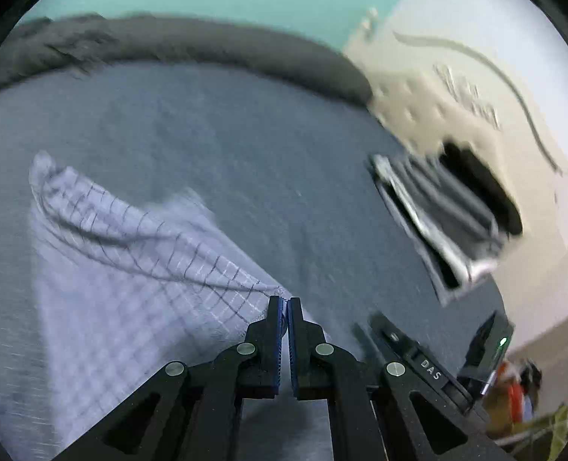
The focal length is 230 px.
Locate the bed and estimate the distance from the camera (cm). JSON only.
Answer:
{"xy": [282, 165], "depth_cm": 40.8}

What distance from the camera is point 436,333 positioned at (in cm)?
31.4

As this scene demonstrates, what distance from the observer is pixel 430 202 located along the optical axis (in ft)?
1.21

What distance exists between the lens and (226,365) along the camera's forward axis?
2.66 inches

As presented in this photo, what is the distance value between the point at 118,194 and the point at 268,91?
0.56 metres

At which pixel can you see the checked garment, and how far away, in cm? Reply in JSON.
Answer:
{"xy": [132, 271], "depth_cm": 18.3}

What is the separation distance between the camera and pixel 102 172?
0.23 meters

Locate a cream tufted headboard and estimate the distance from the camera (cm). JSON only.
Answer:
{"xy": [432, 110], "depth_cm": 65.2}

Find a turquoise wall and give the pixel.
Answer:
[207, 2]

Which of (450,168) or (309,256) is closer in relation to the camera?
(309,256)

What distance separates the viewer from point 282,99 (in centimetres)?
61.8

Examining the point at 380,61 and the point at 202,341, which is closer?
the point at 202,341

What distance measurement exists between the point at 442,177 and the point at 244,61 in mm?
664

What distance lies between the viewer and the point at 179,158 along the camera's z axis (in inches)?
12.30

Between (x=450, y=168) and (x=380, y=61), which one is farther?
(x=380, y=61)

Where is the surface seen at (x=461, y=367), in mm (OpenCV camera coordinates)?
(329, 246, 282)

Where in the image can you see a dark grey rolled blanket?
(207, 34)

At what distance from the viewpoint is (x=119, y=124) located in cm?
29.8

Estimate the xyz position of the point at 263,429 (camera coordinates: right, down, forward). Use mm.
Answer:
(-19, 180, 156)

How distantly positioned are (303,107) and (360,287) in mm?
561

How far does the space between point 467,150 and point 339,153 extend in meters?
0.30

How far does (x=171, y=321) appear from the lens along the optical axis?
0.18 meters
